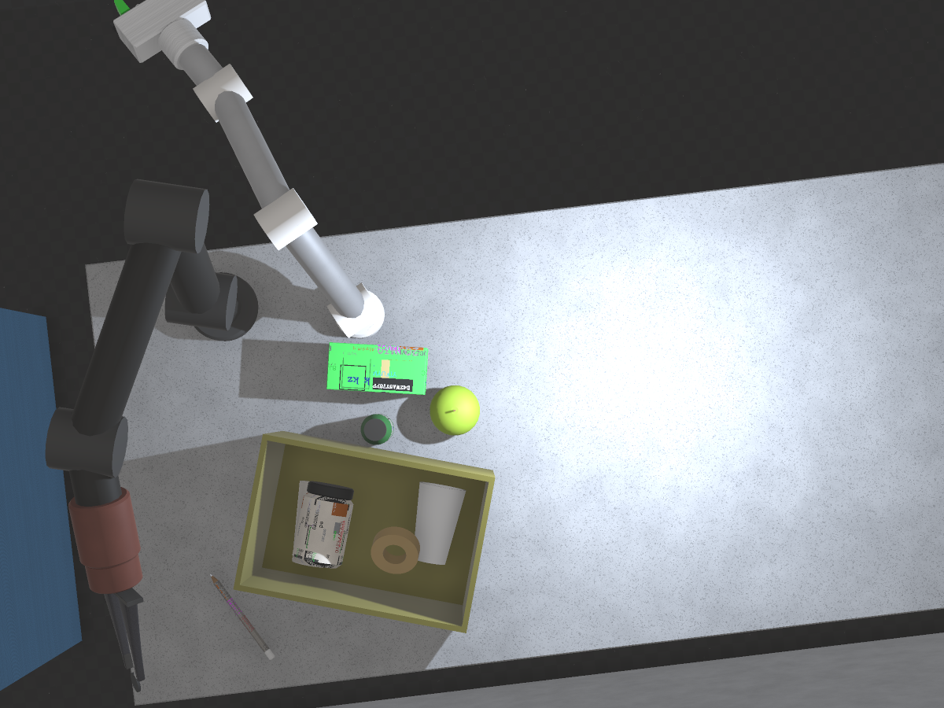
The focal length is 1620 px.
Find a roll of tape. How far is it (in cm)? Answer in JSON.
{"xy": [395, 561], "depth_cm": 221.2}
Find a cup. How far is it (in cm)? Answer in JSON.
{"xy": [436, 520], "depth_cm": 221.0}
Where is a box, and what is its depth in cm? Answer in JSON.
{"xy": [377, 368], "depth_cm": 220.2}
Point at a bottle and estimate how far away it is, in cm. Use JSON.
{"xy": [377, 429], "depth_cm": 218.9}
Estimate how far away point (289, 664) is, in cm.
226.7
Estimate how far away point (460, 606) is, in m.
2.25
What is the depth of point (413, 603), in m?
2.19
